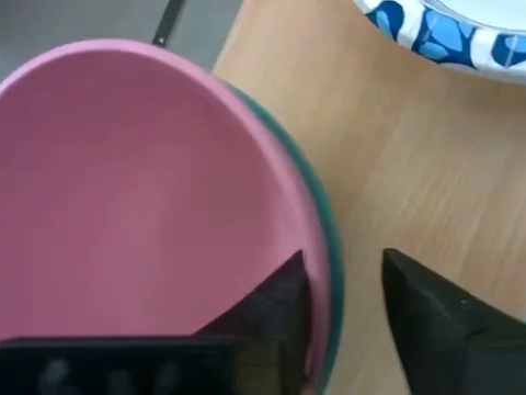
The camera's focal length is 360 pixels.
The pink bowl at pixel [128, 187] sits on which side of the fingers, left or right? For the pink bowl at pixel [128, 187], it's left.
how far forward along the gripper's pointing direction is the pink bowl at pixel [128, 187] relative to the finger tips Estimated 4.1 centimetres.
